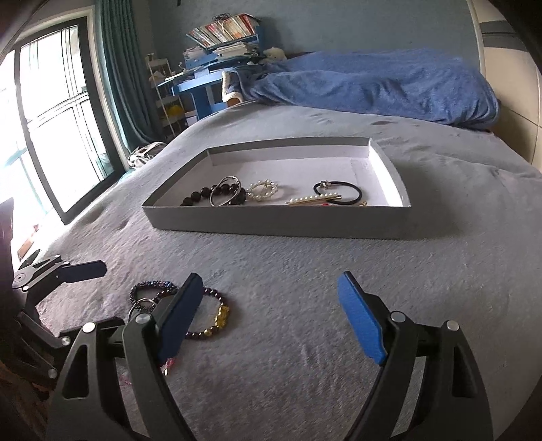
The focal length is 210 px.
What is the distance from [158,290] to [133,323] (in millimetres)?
116

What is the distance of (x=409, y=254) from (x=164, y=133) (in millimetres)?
2267

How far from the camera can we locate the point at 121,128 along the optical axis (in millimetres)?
1400

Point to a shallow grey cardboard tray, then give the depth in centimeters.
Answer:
(271, 220), 18.6 centimeters

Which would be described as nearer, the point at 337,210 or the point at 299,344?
the point at 299,344

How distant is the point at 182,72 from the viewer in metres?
1.150

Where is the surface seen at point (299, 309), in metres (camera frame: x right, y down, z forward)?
(0.022, 0.061, 0.136)

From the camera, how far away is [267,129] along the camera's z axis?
0.545m

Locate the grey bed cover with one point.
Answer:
(305, 288)

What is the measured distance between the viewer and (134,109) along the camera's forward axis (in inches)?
55.99

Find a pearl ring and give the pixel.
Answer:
(264, 189)

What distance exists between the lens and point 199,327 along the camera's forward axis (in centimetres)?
13.4

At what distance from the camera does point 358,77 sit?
0.693m

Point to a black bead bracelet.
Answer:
(216, 195)

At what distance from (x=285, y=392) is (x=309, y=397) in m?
0.015

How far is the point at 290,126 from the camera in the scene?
538mm

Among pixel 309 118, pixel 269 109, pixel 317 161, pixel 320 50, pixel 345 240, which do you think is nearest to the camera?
pixel 345 240

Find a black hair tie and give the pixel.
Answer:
(338, 192)

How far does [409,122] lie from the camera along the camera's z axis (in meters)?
0.518

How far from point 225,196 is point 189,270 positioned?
0.122 meters

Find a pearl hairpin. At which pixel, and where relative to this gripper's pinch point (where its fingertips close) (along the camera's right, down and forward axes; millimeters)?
(313, 199), offset (49, -62, 98)

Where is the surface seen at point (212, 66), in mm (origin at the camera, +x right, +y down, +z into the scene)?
(-402, -1120, 1157)

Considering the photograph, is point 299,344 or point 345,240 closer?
point 299,344
